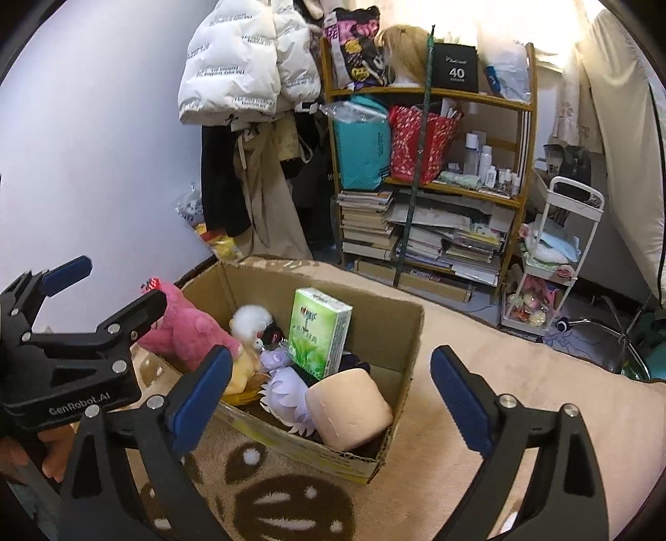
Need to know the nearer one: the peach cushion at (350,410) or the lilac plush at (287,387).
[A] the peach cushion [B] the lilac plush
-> [A] the peach cushion
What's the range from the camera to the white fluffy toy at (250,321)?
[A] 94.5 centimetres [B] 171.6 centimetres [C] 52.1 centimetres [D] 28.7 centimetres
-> [D] 28.7 centimetres
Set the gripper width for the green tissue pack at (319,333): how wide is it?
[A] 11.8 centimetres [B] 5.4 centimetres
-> [B] 5.4 centimetres
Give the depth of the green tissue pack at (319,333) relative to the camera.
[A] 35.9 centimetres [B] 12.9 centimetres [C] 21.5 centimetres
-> [C] 21.5 centimetres
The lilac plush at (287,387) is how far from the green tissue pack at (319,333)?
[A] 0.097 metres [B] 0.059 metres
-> [B] 0.059 metres
